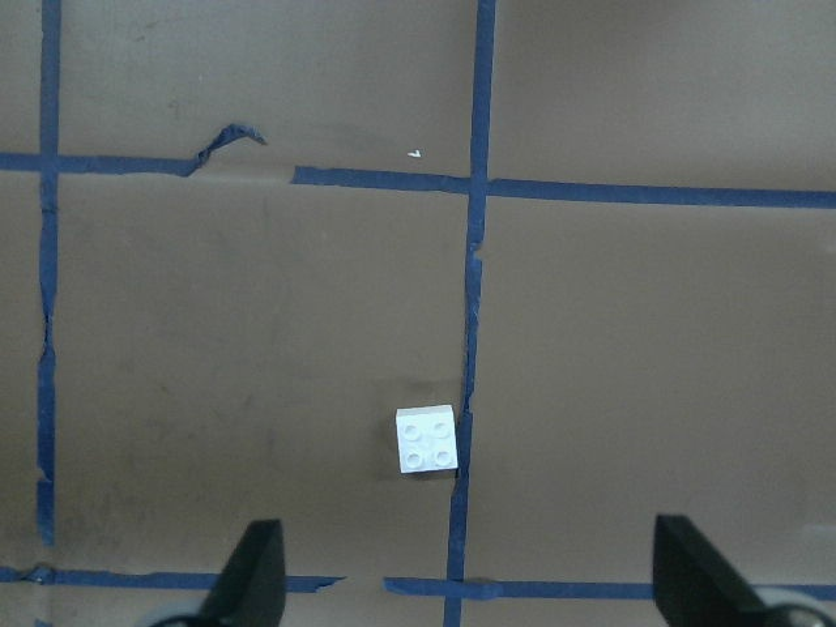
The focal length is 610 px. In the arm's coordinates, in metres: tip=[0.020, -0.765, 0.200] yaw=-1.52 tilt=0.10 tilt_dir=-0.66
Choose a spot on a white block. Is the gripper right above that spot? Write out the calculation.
White block: at (425, 427)
Where the gripper would land: (420, 402)
Gap right in the image ≈ 0.001 m
Gap up in the image ≈ -0.011 m
Image right, in the arm's axes = (cos(yaw), sin(yaw)) = (cos(-1.52), sin(-1.52)) = (0.051, -0.999)
Image up, in the arm's axes = (-sin(yaw), cos(yaw)) = (0.999, 0.051)
Move = gap right × image right + gap up × image up = 0.001 × (0.051, -0.999) + (-0.011) × (0.999, 0.051) = (-0.011, -0.002) m
Goal = tip + move = (0.020, -0.765) + (-0.011, -0.002) = (0.009, -0.767) m
Distance to move = √((-0.011)² + (-0.002)²) = 0.011 m
Lined up (within 0.02 m)? 0.011 < 0.02, so yes
